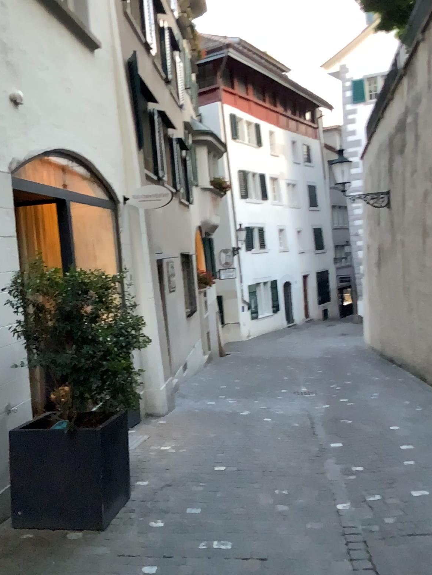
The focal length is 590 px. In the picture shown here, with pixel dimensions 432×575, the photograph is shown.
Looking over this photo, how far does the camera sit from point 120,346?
3.89 metres

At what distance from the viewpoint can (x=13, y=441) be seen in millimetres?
3714

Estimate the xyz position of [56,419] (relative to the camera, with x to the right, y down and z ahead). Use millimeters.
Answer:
(-1017, 840, 3754)

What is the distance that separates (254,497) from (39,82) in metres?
3.63

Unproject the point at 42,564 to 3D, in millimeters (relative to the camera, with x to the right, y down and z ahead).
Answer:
(-919, 1465, 3138)

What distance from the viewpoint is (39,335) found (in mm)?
3664

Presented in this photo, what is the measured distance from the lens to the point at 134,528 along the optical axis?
3.61 meters

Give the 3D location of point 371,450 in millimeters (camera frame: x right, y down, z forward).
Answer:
(1275, 1335, 4949)

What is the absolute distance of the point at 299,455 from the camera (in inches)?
196

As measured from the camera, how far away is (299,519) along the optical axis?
11.9 ft

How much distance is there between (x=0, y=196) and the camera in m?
4.00

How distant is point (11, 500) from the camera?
146 inches

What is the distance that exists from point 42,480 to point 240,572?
4.59ft

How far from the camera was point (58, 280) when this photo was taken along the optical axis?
3.55 metres
